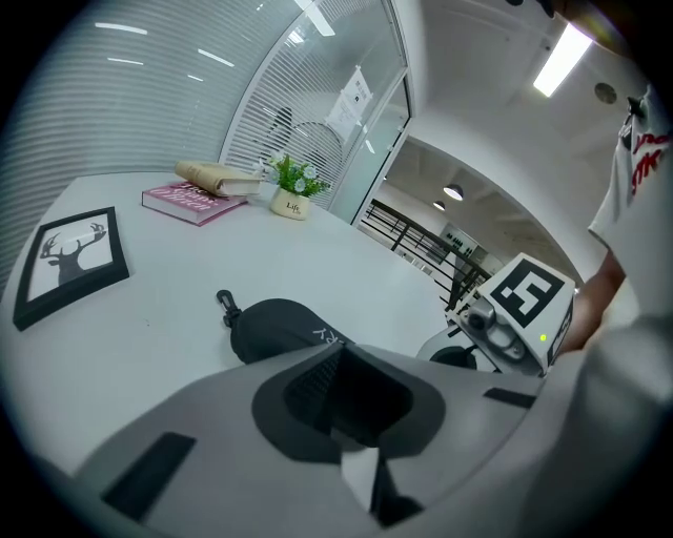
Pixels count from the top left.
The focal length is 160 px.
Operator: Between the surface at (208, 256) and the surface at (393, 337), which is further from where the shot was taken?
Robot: The surface at (393, 337)
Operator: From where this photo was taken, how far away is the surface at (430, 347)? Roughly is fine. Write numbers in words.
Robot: Six inches
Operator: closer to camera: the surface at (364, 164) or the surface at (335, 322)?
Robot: The surface at (335, 322)
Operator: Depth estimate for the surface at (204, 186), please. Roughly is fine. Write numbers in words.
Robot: Eleven inches
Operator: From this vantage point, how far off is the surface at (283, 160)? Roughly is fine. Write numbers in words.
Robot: Sixteen inches
